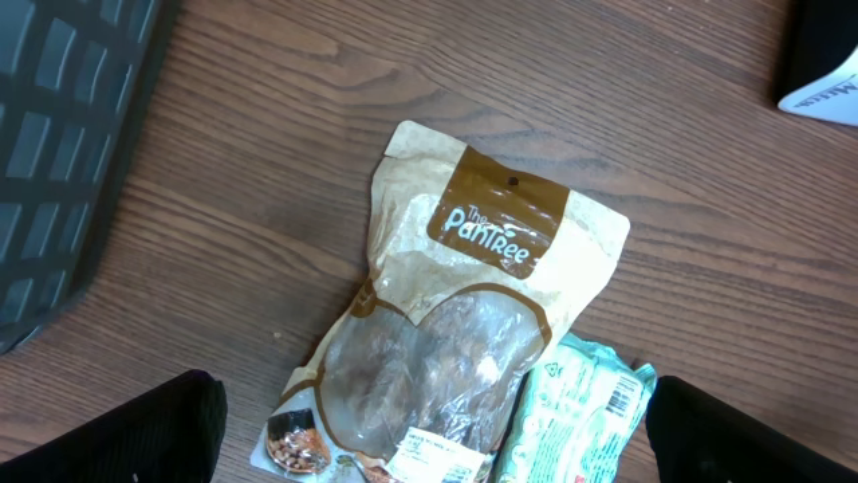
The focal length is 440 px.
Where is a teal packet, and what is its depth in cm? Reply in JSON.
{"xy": [585, 396], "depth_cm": 26.9}
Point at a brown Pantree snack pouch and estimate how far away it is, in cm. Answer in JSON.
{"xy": [492, 250], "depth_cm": 25.2}
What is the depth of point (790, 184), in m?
0.29
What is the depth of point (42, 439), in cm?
26.7
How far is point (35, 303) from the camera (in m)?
0.21
